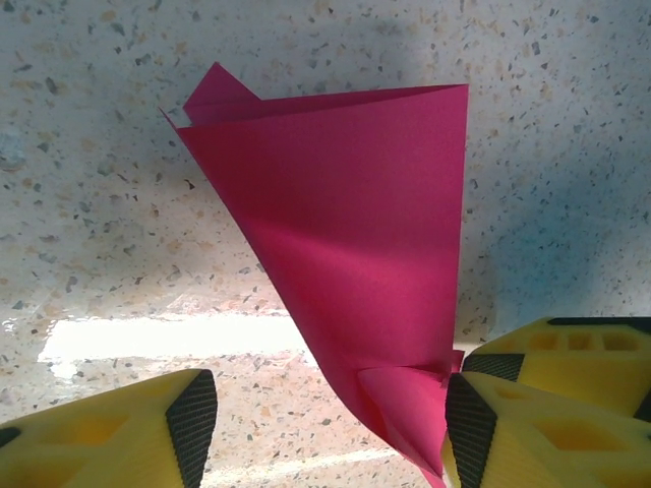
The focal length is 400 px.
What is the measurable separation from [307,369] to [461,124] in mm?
101

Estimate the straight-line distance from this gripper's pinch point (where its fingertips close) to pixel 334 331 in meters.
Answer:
0.05

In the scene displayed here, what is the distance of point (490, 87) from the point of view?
0.456 feet

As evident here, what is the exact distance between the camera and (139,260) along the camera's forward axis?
115 millimetres

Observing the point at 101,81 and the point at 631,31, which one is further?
the point at 631,31

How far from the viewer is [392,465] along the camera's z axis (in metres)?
0.18

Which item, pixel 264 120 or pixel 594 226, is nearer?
pixel 264 120

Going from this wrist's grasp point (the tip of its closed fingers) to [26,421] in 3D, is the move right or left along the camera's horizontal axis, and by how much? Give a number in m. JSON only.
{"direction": "left", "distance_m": 0.050}

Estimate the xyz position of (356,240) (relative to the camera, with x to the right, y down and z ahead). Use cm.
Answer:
(1.0, -0.1, 12.9)

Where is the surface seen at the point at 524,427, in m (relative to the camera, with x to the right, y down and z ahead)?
(0.032, 0.030, 0.063)

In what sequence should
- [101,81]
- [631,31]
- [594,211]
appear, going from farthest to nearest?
[594,211] → [631,31] → [101,81]

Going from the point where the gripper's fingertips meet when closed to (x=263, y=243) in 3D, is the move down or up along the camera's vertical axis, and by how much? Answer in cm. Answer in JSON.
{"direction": "up", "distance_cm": 3.4}

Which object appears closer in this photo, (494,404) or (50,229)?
(494,404)

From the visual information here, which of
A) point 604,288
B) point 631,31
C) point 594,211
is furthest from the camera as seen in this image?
point 604,288

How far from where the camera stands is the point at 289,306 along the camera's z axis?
134 mm

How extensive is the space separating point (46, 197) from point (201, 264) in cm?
4.4

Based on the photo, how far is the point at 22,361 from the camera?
0.367 ft

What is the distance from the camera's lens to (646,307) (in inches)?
8.60

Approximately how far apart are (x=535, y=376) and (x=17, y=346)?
16.6 centimetres

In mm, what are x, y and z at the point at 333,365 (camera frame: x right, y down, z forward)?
(3, 45, 146)

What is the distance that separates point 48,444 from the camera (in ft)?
0.19

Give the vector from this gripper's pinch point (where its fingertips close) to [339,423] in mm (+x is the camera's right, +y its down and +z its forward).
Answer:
(4, 40, 69)

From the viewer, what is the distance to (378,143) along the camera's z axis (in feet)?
0.39

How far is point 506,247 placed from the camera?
0.17 meters

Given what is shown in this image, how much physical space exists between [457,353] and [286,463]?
0.275 feet

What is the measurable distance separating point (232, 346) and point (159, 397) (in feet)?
0.20

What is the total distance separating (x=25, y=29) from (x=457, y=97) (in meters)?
0.12
